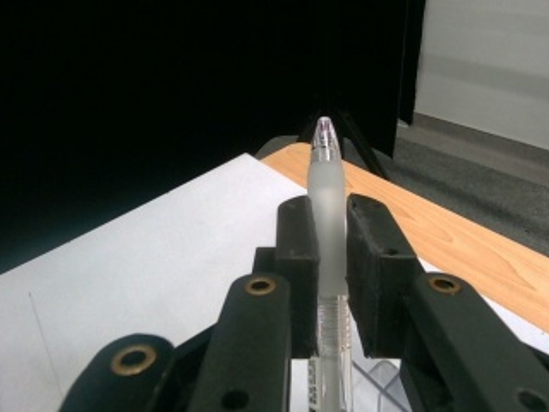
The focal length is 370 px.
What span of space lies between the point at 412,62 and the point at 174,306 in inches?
65.69

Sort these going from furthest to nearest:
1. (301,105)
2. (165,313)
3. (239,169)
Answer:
(301,105) → (239,169) → (165,313)

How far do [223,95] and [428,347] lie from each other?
1.048 m

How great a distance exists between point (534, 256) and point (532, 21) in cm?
128.8

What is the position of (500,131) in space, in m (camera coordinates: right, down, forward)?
(0.950, -0.314, 1.507)

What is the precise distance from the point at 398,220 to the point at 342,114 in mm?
1066

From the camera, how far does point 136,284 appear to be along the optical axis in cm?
36.9

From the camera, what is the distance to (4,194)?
719 millimetres

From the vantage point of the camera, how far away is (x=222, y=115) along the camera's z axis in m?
1.062

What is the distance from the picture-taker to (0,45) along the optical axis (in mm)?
641

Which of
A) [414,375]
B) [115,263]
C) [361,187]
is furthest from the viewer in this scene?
[361,187]

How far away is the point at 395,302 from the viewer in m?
0.073

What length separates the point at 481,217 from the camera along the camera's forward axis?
1.274m

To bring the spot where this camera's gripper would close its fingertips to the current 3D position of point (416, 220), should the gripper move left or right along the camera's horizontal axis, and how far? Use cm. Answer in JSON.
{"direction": "right", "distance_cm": 14.4}

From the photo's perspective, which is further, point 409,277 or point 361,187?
point 361,187

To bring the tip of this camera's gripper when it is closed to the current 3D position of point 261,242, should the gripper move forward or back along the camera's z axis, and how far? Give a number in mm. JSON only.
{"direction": "forward", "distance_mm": 277}

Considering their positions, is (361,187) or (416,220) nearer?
(416,220)

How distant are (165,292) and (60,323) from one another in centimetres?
9.4

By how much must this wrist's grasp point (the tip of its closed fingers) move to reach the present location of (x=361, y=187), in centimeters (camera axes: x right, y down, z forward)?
(9.6, -2.9, 35.9)

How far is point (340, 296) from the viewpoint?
3.52 inches

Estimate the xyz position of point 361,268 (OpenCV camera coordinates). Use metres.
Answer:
(0.019, 0.014, 0.081)

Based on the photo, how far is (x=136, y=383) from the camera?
5.3cm

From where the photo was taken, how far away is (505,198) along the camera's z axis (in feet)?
4.365

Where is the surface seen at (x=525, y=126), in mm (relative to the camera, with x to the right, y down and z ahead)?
(999, -317, 1415)

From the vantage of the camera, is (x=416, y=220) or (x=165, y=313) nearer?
(x=165, y=313)

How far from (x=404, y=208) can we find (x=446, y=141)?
1.429 meters

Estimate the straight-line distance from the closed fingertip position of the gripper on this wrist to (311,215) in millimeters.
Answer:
20
